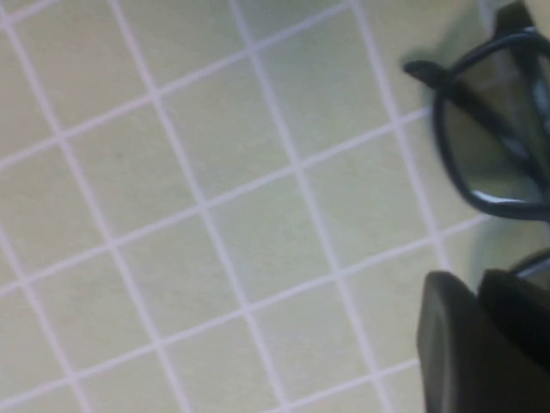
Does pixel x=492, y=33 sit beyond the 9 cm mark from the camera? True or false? true
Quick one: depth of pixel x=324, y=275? The depth is 21.8 cm.
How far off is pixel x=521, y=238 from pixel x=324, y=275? About 8.0 cm, straight-line.
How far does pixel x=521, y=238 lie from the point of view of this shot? Somewhere near 21.2 cm.
